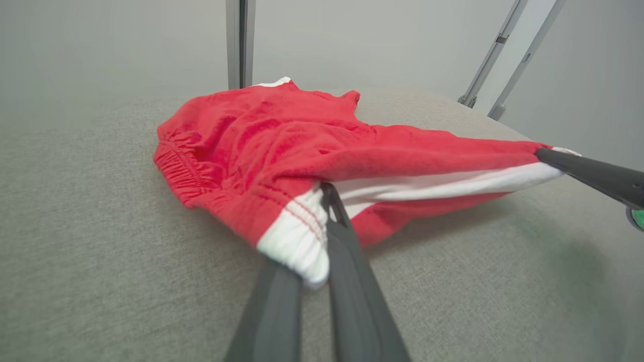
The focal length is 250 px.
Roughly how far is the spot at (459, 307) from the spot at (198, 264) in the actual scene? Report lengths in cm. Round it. 17 cm.
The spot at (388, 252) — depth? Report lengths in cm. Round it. 18 cm.
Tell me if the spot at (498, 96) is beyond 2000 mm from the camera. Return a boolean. False
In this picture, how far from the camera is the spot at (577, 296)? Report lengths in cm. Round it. 19 cm.
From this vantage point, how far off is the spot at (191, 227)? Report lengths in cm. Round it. 16 cm.
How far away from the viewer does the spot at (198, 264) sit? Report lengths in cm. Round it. 15 cm.
